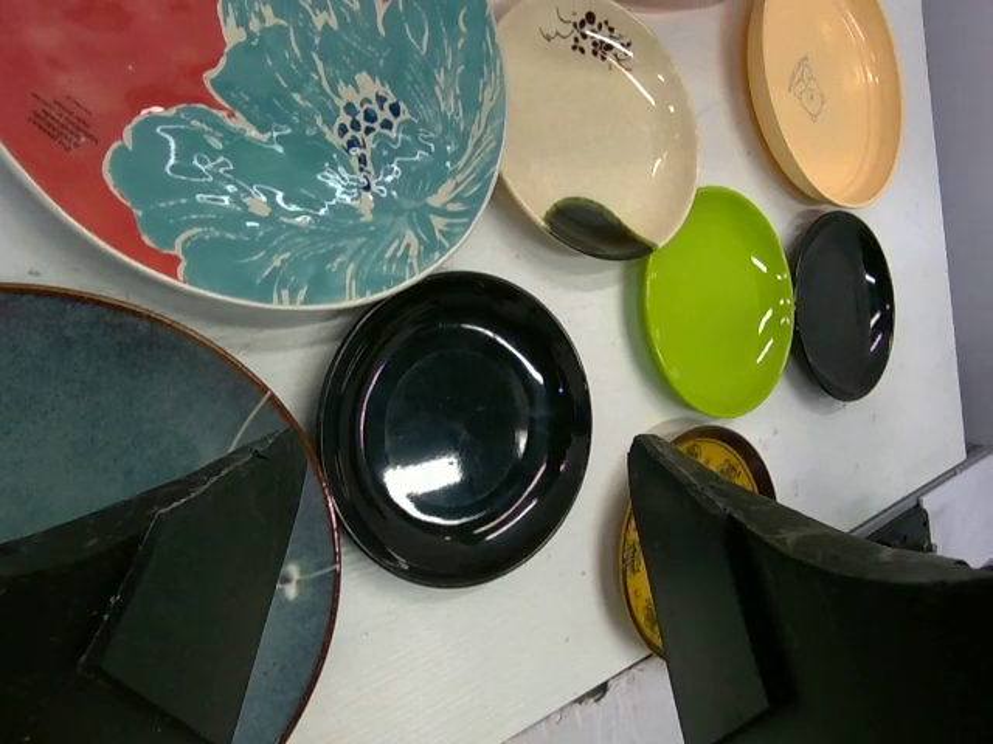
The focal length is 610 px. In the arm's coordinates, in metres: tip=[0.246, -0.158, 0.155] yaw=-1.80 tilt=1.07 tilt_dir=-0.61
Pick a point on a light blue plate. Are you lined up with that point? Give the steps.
Light blue plate: at (346, 177)
Where the gripper would land if it went straight down: (296, 434)
Error right in the picture ≈ 0.018 m
Error up in the picture ≈ 0.114 m
Picture right, in the arm's axes = (cos(yaw), sin(yaw)) = (cos(-1.80), sin(-1.80)) = (-0.227, -0.974)
Picture up, in the arm's axes = (-sin(yaw), cos(yaw)) = (0.974, -0.227)
Move = error right · picture right + error up · picture up = 0.018 · (-0.227, -0.974) + 0.114 · (0.974, -0.227) = (0.107, -0.043) m
New position = tip + move = (0.246, -0.158) + (0.107, -0.043) = (0.353, -0.201) m
Length of the move = √(0.107² + (-0.043)²) = 0.115 m
Lined up (within 0.02 m)? 0.115 ≥ 0.02, so no
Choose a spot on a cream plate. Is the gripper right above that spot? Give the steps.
Cream plate: at (601, 154)
Where the gripper would land if it went straight down: (296, 434)
Error right in the picture ≈ 0.171 m
Error up in the picture ≈ 0.161 m
Picture right, in the arm's axes = (cos(yaw), sin(yaw)) = (cos(-1.80), sin(-1.80)) = (-0.227, -0.974)
Picture up, in the arm's axes = (-sin(yaw), cos(yaw)) = (0.974, -0.227)
Move = error right · picture right + error up · picture up = 0.171 · (-0.227, -0.974) + 0.161 · (0.974, -0.227) = (0.118, -0.203) m
New position = tip + move = (0.246, -0.158) + (0.118, -0.203) = (0.364, -0.361) m
Length of the move = √(0.118² + (-0.203)²) = 0.235 m
Lined up (within 0.02 m)? 0.235 ≥ 0.02, so no
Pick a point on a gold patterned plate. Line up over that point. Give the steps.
Gold patterned plate: at (719, 448)
Where the gripper would land if it went straight down: (296, 434)
Error right in the picture ≈ 0.277 m
Error up in the picture ≈ -0.013 m
Picture right, in the arm's axes = (cos(yaw), sin(yaw)) = (cos(-1.80), sin(-1.80)) = (-0.227, -0.974)
Picture up, in the arm's axes = (-sin(yaw), cos(yaw)) = (0.974, -0.227)
Move = error right · picture right + error up · picture up = 0.277 · (-0.227, -0.974) + (-0.013) · (0.974, -0.227) = (-0.076, -0.267) m
New position = tip + move = (0.246, -0.158) + (-0.076, -0.267) = (0.170, -0.425) m
Length of the move = √((-0.076)² + (-0.267)²) = 0.278 m
Lined up before moving (within 0.02 m)? 0.278 ≥ 0.02, so no
